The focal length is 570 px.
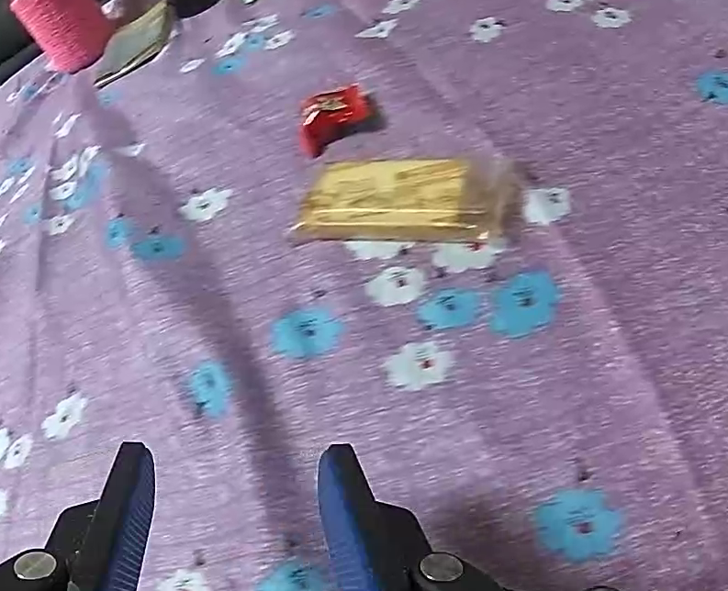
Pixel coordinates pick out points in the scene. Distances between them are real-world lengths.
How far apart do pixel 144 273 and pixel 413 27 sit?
21.1cm

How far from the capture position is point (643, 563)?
125 millimetres

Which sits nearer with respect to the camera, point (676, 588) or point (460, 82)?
point (676, 588)

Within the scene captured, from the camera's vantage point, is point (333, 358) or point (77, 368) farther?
point (77, 368)

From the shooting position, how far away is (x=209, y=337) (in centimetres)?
22.1

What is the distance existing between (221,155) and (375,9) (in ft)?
0.498

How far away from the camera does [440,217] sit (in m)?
0.209

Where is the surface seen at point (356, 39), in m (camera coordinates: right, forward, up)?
(0.002, 0.327, 0.159)

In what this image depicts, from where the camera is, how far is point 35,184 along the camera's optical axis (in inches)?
14.72

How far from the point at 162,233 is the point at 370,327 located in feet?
0.430

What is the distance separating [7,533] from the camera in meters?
0.190

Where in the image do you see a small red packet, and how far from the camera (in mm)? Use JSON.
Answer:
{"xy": [338, 115], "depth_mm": 265}

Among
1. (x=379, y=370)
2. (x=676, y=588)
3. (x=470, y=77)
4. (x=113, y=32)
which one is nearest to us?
(x=676, y=588)

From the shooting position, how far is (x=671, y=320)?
0.163m

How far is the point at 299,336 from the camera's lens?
0.682 ft

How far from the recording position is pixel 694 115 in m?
0.204

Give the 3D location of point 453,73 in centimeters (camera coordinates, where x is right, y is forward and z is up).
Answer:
(5.0, 27.2, 11.2)

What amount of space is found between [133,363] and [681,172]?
0.240 m
